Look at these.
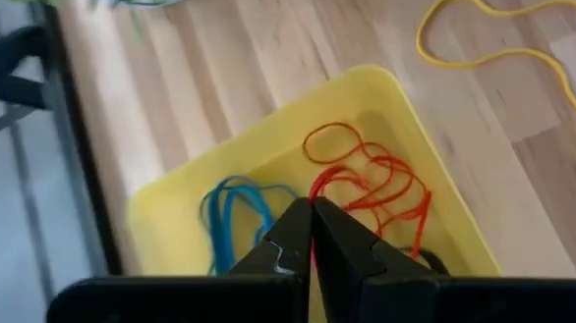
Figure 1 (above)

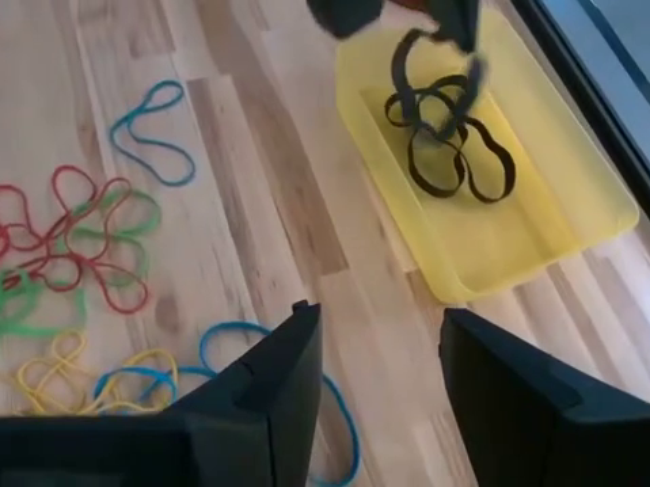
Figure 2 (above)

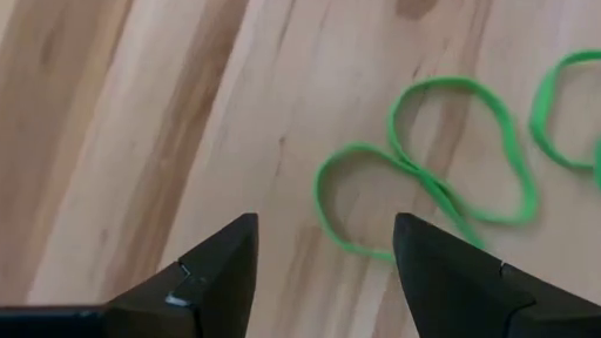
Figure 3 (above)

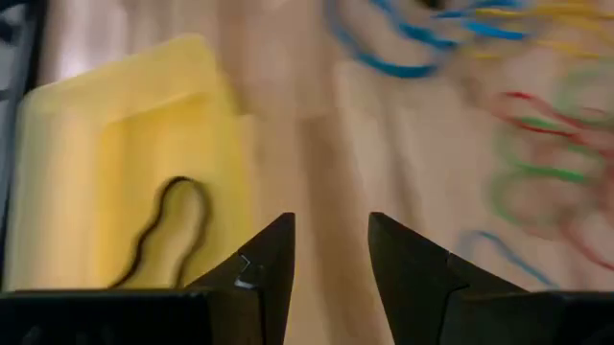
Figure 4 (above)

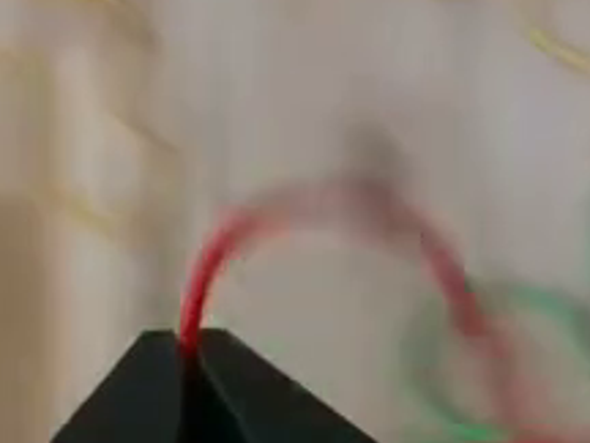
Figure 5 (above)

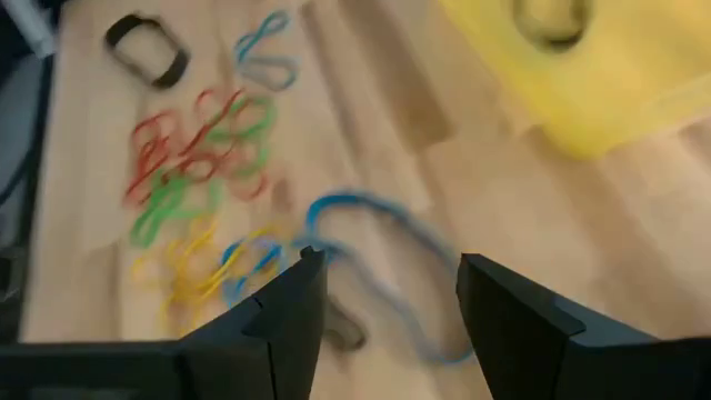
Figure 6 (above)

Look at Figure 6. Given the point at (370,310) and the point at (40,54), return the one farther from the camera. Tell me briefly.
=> The point at (40,54) sits farther back.
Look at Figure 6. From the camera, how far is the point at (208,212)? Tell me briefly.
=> About 30.8 centimetres from the camera.
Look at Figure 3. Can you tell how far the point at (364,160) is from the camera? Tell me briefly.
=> Roughly 15.4 centimetres from the viewpoint.
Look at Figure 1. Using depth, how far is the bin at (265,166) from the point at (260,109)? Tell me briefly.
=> Close to 4.6 centimetres.
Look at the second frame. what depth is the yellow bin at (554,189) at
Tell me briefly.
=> Somewhere near 43.0 centimetres.
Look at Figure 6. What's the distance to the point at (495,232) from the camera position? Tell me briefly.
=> Maybe 25.1 centimetres.
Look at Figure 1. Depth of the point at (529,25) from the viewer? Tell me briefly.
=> It's 19.8 centimetres away.
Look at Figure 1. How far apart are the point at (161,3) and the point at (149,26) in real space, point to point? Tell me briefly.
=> Somewhere around 2.3 centimetres.
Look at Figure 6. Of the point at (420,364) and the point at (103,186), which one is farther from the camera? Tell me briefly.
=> The point at (103,186) is further away.
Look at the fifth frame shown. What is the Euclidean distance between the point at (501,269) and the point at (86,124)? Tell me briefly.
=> Somewhere around 14.4 centimetres.
